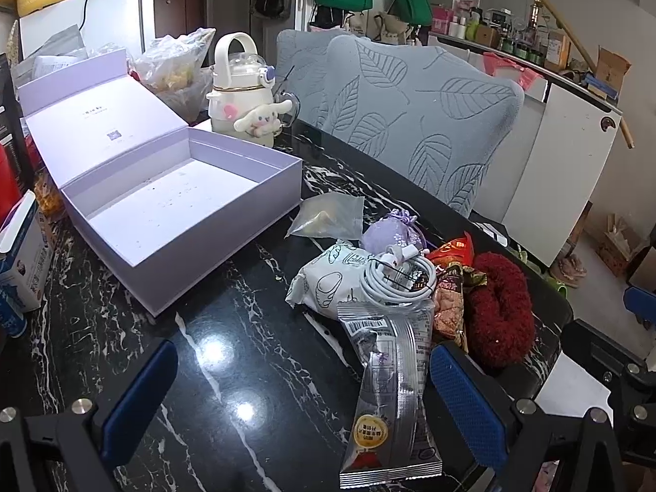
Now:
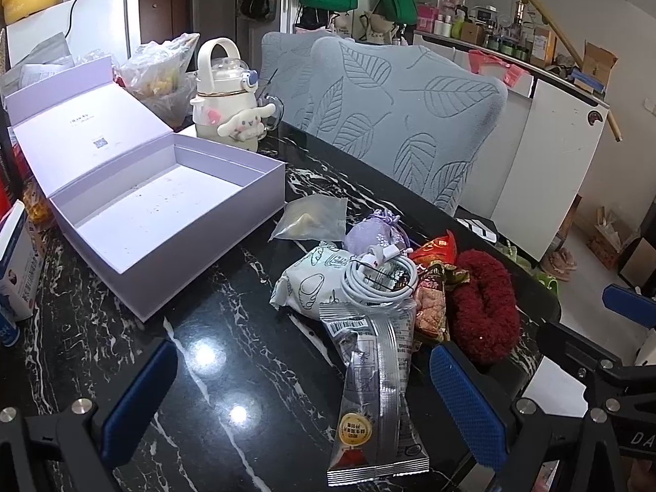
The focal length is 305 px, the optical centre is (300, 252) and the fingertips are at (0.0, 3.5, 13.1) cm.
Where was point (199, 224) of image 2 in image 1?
[213, 219]
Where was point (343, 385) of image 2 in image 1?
[359, 386]
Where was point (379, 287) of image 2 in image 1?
[397, 287]
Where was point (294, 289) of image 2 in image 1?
[311, 287]
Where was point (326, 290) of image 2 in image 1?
[344, 288]
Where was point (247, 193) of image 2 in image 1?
[262, 189]
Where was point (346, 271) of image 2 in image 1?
[365, 270]
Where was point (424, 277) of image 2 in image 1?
[442, 278]
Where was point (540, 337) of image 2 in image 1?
[565, 338]
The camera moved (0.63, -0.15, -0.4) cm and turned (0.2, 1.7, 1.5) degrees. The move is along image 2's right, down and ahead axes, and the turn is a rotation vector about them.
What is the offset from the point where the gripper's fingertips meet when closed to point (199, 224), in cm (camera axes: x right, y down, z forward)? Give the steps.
In image 1: (213, 219)
Lens distortion: small
Without the rotation = (213, 219) rotated by (-0.2, -1.7, -1.5) degrees = (202, 222)
Parallax in x = 202 - 199 = 3 px, too small to triangulate
Estimated depth ≈ 25.8 cm
Right of the camera ≈ -8.9 cm
Down from the camera ≈ -2.5 cm
Offset = (right, down, depth) - fingertips = (-8.9, -2.5, 25.8) - (0.0, 3.5, 13.1) = (-8.9, -6.0, 12.7) cm
Would the fingertips close on that exact spot? no
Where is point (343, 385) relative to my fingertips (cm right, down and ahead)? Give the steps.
In image 1: (359, 386)
Lens distortion: small
Without the rotation = (359, 386) rotated by (-0.2, -1.7, -1.5) degrees = (353, 385)
Parallax in x = 353 - 343 = 10 px
Pixels from centre = 353 - 300 = 53 px
Depth = (focal length * move right - pixels from centre * move ahead) / parallax = (305 * 0.63 - 53 * (-0.4)) / 10 = (192.15 - (-21.2)) / 10 = 213.35 / 10 = 21.3 cm
Right of the camera ≈ 3.3 cm
Down from the camera ≈ 10.1 cm
Offset = (right, down, depth) - fingertips = (3.3, 10.1, 21.3) - (0.0, 3.5, 13.1) = (3.3, 6.6, 8.2) cm
Would the fingertips close on that exact spot? no
